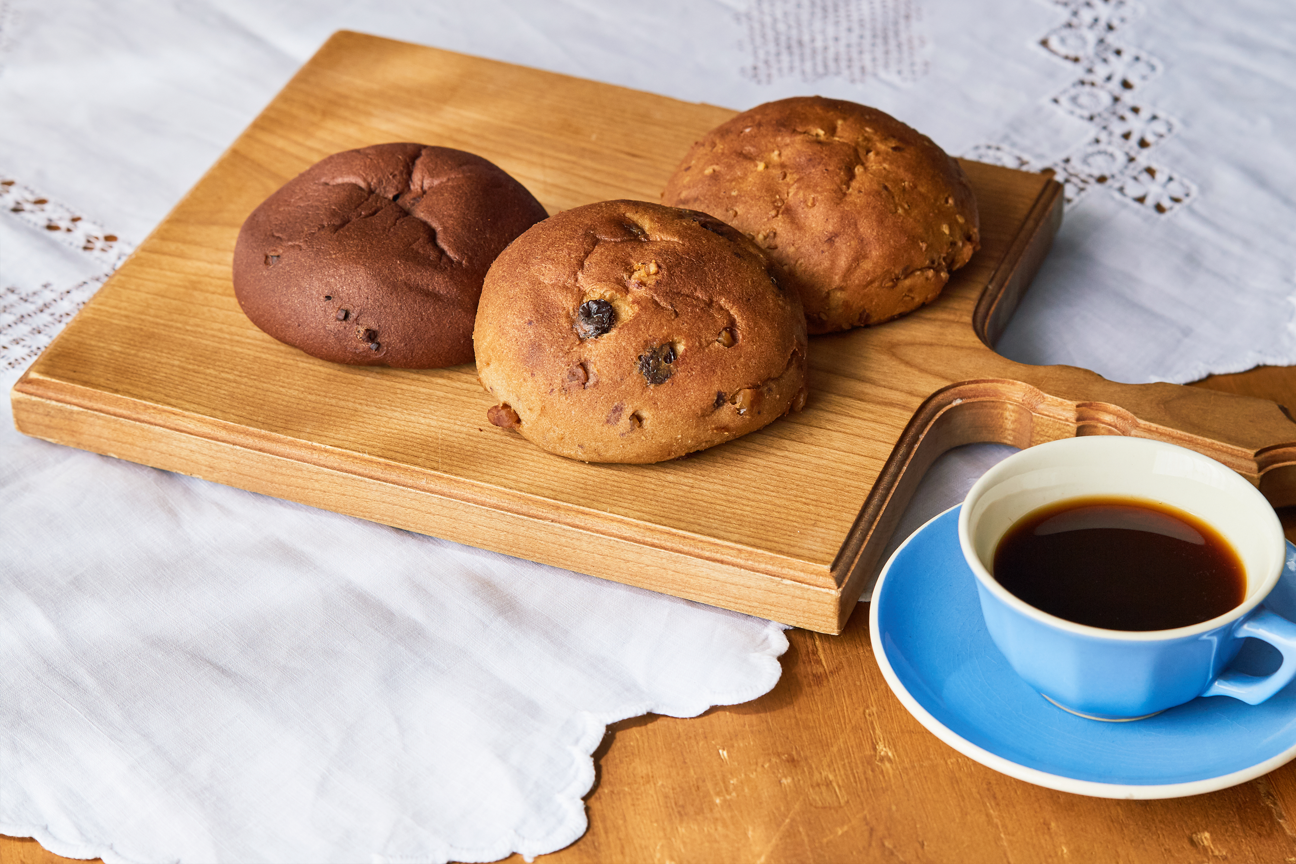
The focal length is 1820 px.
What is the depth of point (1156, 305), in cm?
72.2
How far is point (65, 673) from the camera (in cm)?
57.6
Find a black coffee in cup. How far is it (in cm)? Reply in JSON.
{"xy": [1120, 563], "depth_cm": 50.3}
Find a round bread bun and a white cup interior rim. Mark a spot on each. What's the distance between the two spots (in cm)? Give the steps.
Round bread bun: at (636, 333), depth ≈ 57.3 cm
White cup interior rim: at (1097, 451), depth ≈ 52.0 cm
Gap in the image plane ≈ 13.7 cm
Depth gap = 57.3 - 52.0 = 5.3 cm
Straight-line distance = √(gap in the image plane² + depth gap²) = √(13.7² + 5.3²) = 14.7 cm
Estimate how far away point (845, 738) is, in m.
0.544
